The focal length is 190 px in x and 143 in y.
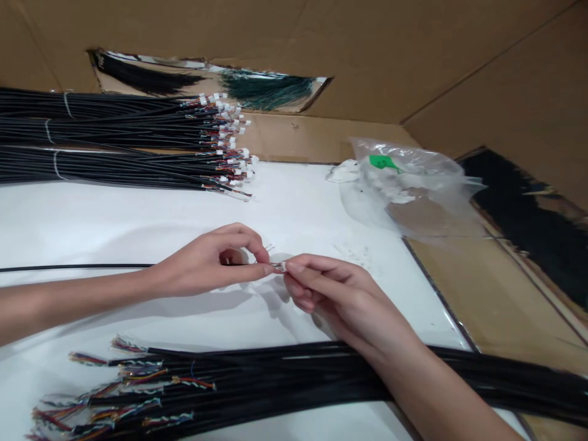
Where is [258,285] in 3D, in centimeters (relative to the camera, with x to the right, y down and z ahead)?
(-3.7, 10.0, 23.5)

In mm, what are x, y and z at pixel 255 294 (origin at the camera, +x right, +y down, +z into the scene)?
(-39, 111, 226)

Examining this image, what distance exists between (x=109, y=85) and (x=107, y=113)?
153 millimetres

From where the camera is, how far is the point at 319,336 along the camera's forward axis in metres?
0.244

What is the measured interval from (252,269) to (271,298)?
8.7 centimetres

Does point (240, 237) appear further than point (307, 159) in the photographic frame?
No

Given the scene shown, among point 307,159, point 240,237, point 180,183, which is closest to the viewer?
point 240,237

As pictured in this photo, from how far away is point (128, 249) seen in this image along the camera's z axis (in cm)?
16.7

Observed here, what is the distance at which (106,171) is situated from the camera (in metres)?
0.168

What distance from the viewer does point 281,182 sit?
34.6 centimetres

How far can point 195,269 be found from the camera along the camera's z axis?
14.9 centimetres

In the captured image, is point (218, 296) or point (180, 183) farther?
point (180, 183)

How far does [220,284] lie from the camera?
0.512 feet

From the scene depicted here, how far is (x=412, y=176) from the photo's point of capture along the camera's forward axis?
0.464 meters

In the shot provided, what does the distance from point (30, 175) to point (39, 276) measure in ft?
0.526

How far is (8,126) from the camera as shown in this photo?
0.119 meters

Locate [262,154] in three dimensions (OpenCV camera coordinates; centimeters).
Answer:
(-4.9, -15.3, 35.6)

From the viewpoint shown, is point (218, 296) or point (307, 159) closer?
point (218, 296)

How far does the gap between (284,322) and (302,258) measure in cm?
9.6

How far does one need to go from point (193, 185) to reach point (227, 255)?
5.30 inches

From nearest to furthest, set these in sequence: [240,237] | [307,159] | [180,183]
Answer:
[240,237] → [180,183] → [307,159]

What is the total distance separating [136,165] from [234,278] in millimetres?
211

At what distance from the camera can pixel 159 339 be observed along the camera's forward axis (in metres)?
0.152
